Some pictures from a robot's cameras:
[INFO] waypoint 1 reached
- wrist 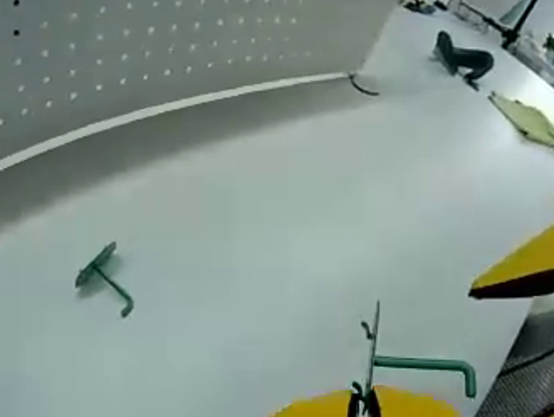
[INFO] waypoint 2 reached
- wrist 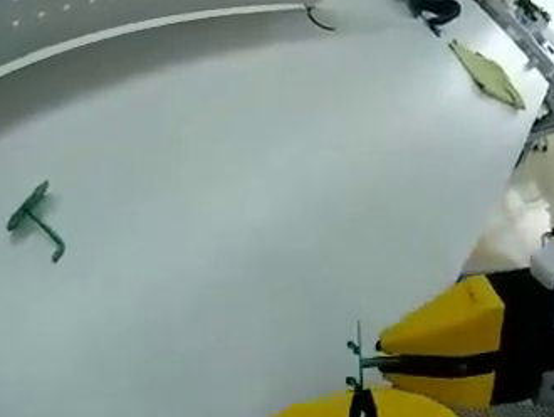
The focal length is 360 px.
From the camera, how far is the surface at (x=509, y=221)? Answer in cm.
207.4
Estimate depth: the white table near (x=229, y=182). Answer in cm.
29.0
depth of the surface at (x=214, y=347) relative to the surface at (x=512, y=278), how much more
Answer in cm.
11.4
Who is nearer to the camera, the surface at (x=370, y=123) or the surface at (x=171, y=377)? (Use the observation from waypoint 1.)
surface at (x=171, y=377)
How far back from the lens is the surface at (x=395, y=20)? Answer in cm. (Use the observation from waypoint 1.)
97.0
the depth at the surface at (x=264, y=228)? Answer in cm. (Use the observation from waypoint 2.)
28.3
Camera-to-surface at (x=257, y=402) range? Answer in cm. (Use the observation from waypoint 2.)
21.1
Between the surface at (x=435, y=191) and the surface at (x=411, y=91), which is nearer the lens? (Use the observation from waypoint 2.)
surface at (x=435, y=191)
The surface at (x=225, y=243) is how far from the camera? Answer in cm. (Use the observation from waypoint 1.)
28.4
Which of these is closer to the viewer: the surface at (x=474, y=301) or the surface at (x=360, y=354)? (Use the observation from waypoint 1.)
surface at (x=360, y=354)
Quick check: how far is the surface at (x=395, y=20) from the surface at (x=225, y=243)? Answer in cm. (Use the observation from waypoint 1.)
100.8
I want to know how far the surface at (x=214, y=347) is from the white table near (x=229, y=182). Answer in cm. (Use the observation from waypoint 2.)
13.1
